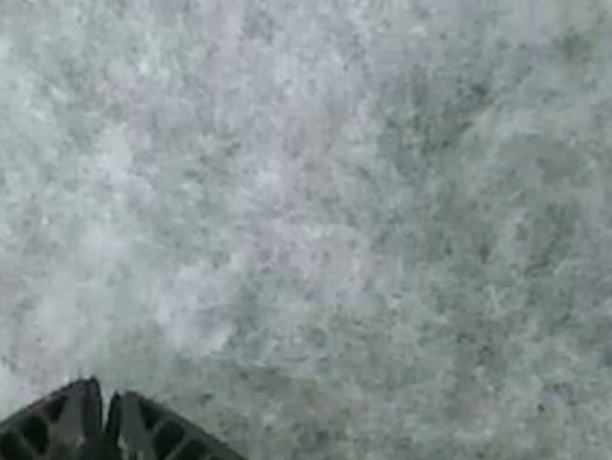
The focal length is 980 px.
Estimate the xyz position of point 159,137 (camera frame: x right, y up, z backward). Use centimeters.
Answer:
(-2.0, 1.3, -13.4)

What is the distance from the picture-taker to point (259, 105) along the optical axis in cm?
13.8

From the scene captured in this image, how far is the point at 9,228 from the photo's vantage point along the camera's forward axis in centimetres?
12.7

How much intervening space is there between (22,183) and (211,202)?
0.085ft

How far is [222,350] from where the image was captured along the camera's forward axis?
0.133 meters

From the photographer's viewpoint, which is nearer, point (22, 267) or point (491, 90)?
point (22, 267)

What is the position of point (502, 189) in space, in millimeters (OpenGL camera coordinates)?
(28, 6, -146)

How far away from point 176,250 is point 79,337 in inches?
0.70

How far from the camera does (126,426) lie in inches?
4.47

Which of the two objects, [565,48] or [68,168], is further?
[565,48]

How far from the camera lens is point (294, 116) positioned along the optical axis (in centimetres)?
13.9

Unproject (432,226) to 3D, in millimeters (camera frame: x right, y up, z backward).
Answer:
(18, 0, -143)

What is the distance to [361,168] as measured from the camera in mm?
141

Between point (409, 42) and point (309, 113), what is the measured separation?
0.73 inches

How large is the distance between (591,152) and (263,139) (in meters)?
0.049

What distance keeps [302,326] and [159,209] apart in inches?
1.01

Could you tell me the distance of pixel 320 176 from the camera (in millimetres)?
139

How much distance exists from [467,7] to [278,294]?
5.1 centimetres

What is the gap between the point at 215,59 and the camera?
0.137m

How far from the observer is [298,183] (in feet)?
0.454
